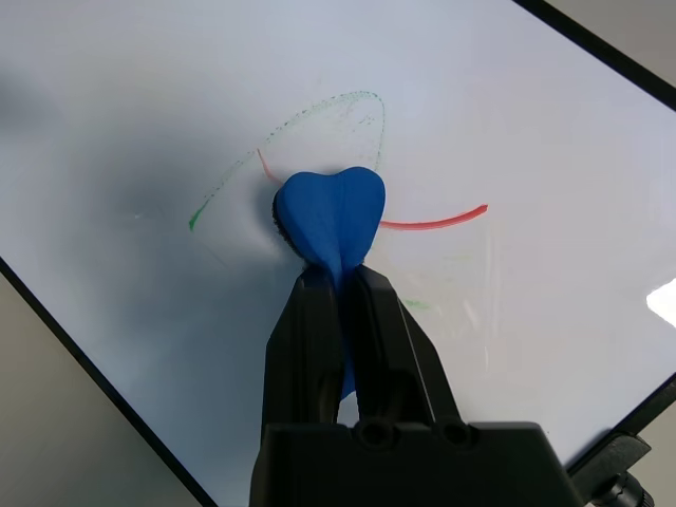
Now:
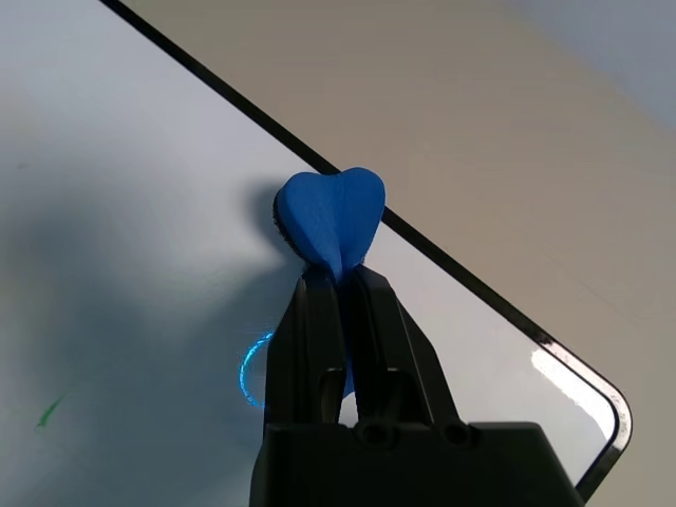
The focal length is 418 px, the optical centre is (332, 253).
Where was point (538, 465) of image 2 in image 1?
on the gripper
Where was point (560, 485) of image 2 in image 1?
on the gripper
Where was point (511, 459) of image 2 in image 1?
on the gripper
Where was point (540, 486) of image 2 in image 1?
on the gripper
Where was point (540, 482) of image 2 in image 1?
on the gripper
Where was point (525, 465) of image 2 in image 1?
on the gripper
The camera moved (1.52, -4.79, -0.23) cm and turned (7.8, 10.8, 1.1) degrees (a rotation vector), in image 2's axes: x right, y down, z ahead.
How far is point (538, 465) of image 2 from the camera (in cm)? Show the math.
Same point in image 1: it moves with the camera, so can't triangulate
Estimated depth ≈ 6.2 cm
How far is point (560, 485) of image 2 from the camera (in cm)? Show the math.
Same point in image 1: it moves with the camera, so can't triangulate
Estimated depth ≈ 6.2 cm
